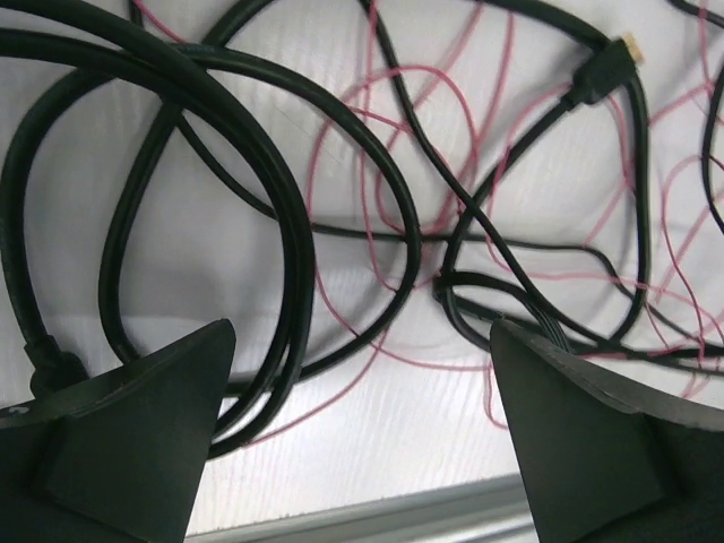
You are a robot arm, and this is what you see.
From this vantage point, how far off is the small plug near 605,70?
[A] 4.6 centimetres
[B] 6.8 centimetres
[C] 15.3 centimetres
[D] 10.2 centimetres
C
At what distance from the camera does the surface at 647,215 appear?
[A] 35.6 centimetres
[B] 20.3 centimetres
B
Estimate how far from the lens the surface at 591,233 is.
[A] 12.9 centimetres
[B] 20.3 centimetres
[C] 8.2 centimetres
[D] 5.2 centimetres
B
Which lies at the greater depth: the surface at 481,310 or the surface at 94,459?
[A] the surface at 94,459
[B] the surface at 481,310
B
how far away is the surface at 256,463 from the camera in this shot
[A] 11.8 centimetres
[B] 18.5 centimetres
B
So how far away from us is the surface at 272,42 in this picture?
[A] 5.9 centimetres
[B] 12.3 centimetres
B
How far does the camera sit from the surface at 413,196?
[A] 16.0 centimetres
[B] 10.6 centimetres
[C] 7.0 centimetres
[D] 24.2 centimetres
A
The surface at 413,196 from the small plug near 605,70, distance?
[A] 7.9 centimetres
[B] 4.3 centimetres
A
